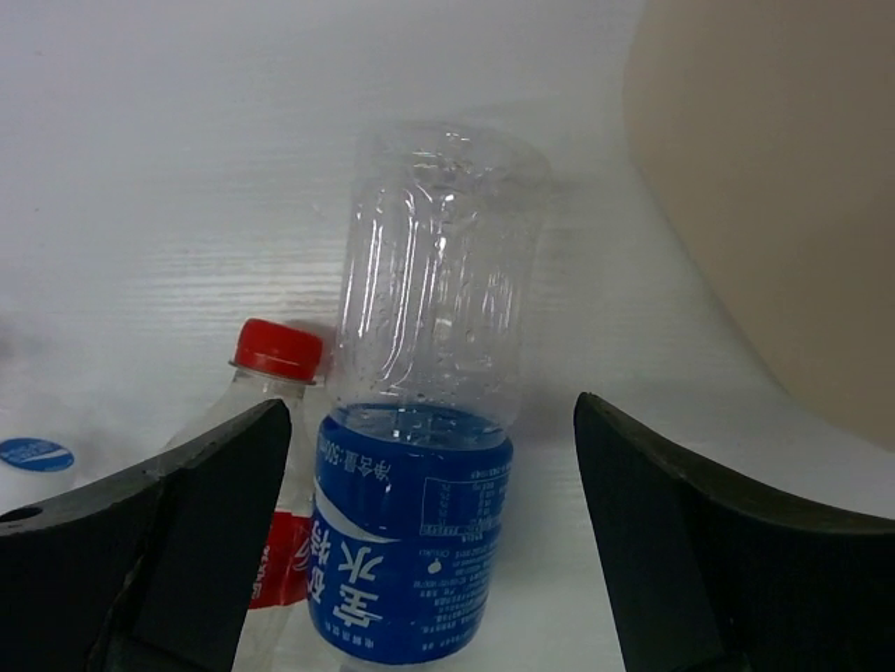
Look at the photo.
Input: The red cap: how far in front of the fingers, along the direction the hand points?
Output: The red cap: 44 mm.
Input: sideways offset the red cap vs gripper
Output: From here, 58 mm to the left.
Input: sideways offset the white-capped plastic bottle at 414,448 vs gripper
Output: About 5 mm to the left, I think.
